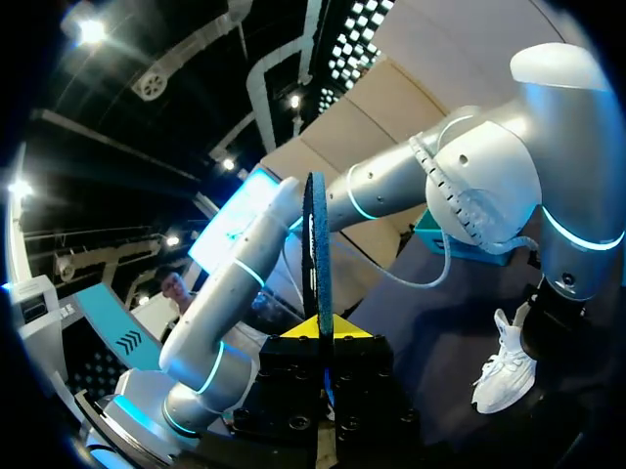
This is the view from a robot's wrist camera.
Q: Please compare the point at (216, 151) and the point at (175, 135) and say which is nearer to the camera.
A: point at (175, 135)
Q: For the log: distance between the point at (175, 175) and the point at (287, 105), in m? A rough figure will do. Leave out the unit.
A: 3.3
Q: Distance of the point at (287, 105) from the lens, in m? A rough figure will do. Leave out the unit.
A: 4.5
Q: nearer the camera? the point at (277, 81) or the point at (339, 166)
A: point at (339, 166)
Q: Need to know the nearer one: the point at (175, 175) or the point at (343, 115).
A: point at (343, 115)
Q: How far is the point at (339, 166) away from the point at (343, 115), in m? A rough figure will do. Leave out the unit.
A: 0.7
